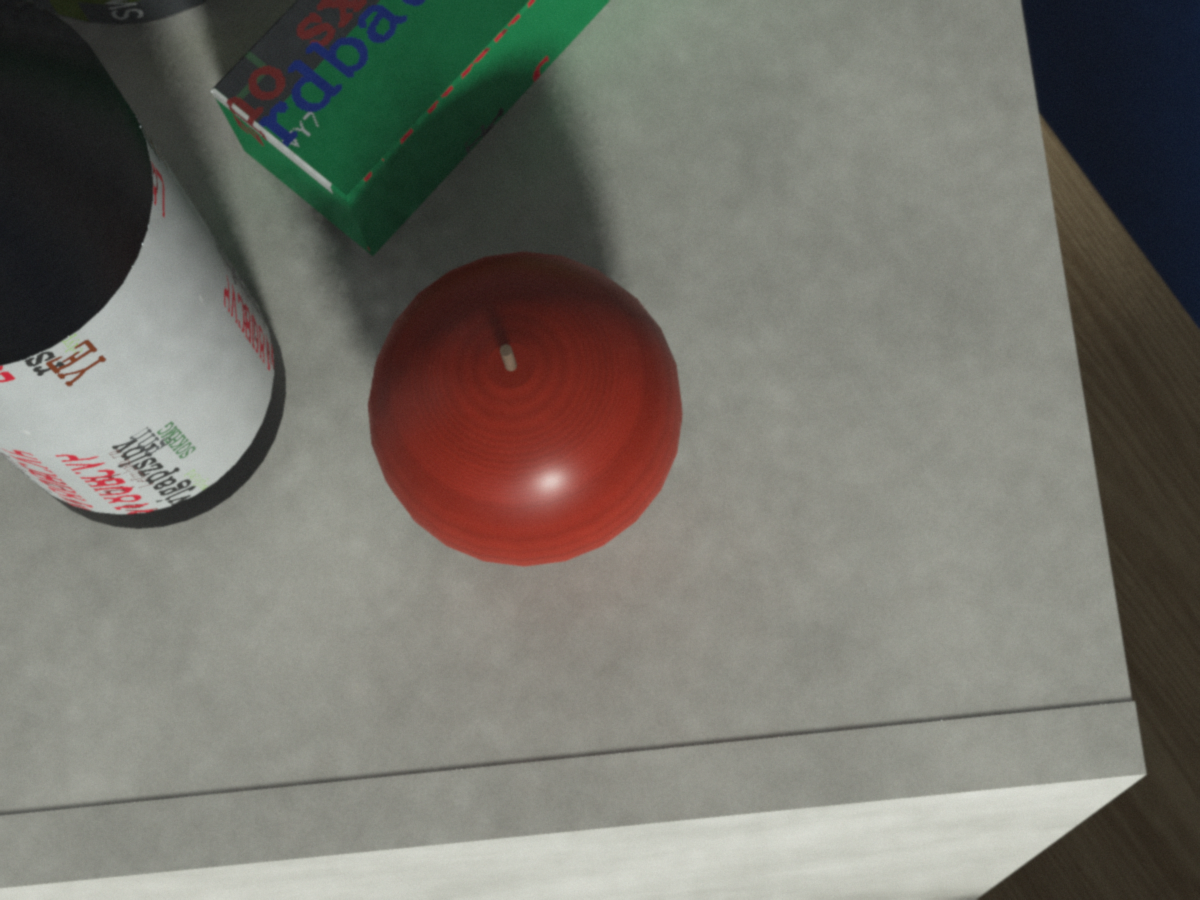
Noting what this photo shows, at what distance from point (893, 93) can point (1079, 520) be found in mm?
116

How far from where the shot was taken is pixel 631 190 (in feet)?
1.775

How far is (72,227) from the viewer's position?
1.263 feet

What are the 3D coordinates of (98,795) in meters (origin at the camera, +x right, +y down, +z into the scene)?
(-0.116, 0.080, 0.509)

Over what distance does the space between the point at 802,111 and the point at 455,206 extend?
8.9cm

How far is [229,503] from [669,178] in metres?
0.133

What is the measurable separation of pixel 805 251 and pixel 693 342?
0.035 m

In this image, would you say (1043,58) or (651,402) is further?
(1043,58)

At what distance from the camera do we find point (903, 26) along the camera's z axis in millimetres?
548

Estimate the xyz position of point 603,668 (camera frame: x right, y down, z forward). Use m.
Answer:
(0.001, 0.050, 0.509)

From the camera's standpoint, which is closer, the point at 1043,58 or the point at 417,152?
the point at 417,152

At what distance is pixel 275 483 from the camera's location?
52.7 cm

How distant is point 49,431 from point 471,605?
0.114 m

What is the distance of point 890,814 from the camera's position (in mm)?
527

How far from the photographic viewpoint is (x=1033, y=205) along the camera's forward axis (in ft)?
1.749

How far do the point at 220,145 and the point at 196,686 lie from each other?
0.447 feet

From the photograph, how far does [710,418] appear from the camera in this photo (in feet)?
1.719

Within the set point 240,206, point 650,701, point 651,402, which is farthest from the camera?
point 240,206

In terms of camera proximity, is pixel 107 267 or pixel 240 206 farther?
pixel 240 206

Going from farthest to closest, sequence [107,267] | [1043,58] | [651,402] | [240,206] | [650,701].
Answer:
[1043,58] > [240,206] > [650,701] > [651,402] > [107,267]

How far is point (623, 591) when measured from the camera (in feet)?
1.687

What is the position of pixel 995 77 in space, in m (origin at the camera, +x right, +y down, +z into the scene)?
(0.097, -0.092, 0.543)

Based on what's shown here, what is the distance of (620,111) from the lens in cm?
54.7
